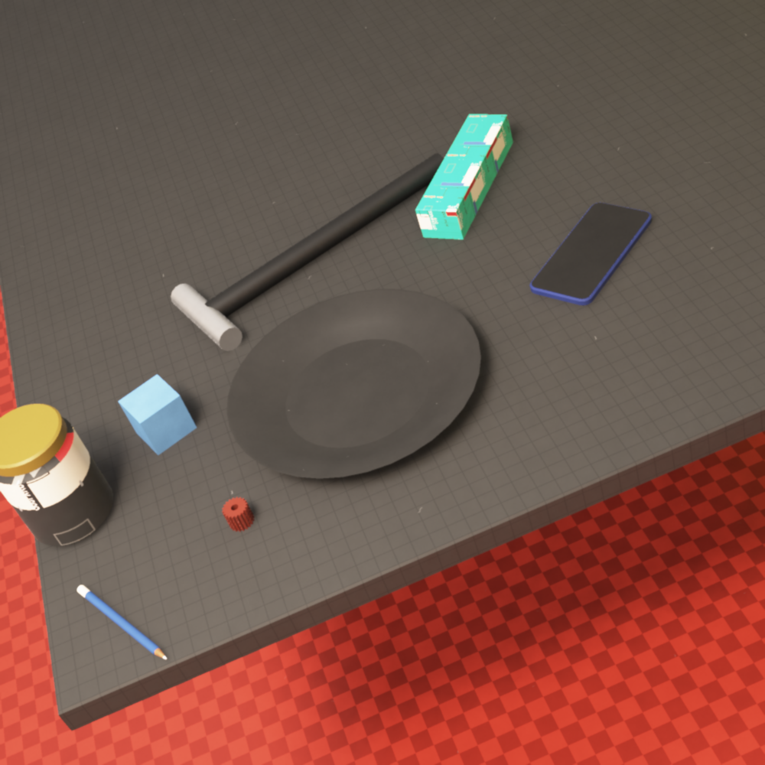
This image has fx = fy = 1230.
the hammer seen at (296,257) depth (from camera): 1.32 metres.
the block seen at (157,414) camera distance: 1.16 metres.
the box seen at (464,177) depth (from camera): 1.31 metres.
closer: point (186,215) or the jar seen at (50,476): The jar seen at (50,476).
